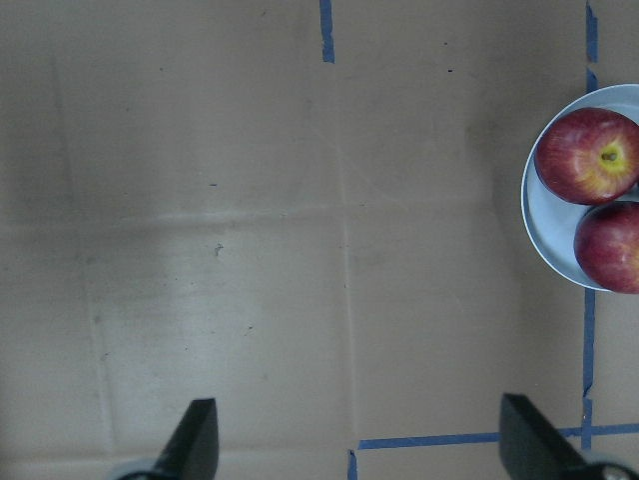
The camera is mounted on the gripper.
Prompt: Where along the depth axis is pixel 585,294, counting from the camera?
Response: roughly 44.3 centimetres

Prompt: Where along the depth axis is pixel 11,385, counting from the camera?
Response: roughly 45.9 centimetres

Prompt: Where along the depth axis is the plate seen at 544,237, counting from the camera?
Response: roughly 42.7 centimetres

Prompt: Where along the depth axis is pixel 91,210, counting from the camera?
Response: roughly 43.5 centimetres

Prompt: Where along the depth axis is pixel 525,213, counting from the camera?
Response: roughly 41.7 centimetres

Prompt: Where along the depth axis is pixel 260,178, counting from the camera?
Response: roughly 43.0 centimetres

